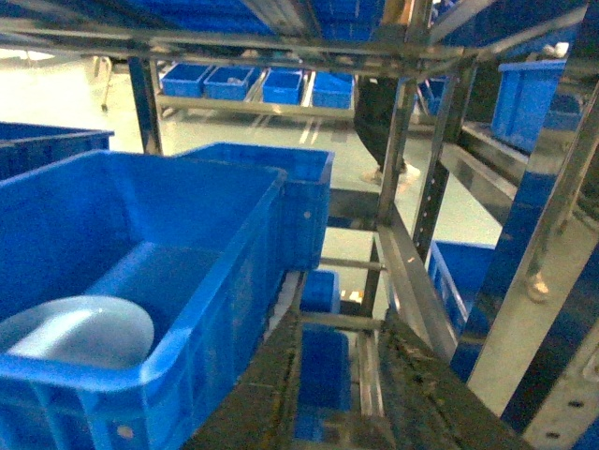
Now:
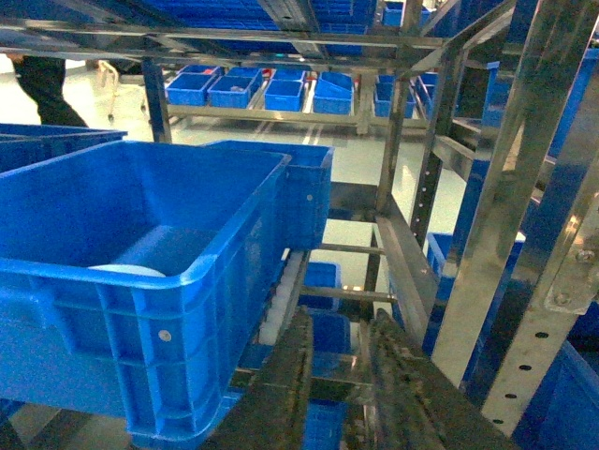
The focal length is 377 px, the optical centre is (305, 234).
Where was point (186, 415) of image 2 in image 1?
out of view
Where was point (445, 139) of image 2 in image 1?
[453, 148]
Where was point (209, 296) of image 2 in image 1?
[182, 378]
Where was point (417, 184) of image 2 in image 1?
[423, 190]
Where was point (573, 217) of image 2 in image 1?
out of view
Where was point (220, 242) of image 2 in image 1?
[199, 305]
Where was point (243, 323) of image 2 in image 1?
[229, 378]
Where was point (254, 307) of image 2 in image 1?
[242, 352]
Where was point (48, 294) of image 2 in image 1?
out of view
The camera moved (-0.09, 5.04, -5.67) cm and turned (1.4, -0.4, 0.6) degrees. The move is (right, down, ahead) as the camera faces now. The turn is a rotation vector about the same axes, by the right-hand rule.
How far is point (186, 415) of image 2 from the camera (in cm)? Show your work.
In image 1: out of view, so can't triangulate
Estimated depth ≈ 30.9 cm
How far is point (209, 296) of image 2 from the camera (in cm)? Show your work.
In image 1: (182, 378)
Lens distortion: small
Corrected for the turn = (182, 378) rotated by (-1.4, 0.4, -0.6) degrees = (185, 390)
Shift in y = 390 - 296 = 94 px
Pixels from centre = 390 - 234 = 156 px
Depth = (focal length * move down - pixels from centre * move ahead) / shift = (377 * 5.04 - 156 * (-5.67)) / 94 = (1900.08 - (-884.52)) / 94 = 2784.6 / 94 = 29.6 cm
